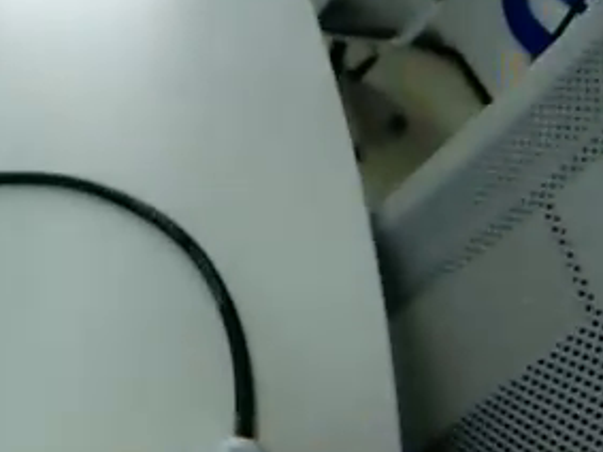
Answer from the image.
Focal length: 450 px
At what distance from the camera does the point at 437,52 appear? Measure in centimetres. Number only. 229.6
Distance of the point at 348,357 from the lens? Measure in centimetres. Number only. 16.3
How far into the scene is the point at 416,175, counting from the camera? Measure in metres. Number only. 0.213
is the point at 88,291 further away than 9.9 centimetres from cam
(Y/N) Y
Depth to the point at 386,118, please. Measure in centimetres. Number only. 166.2
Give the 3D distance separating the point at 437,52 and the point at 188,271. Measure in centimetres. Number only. 248.2
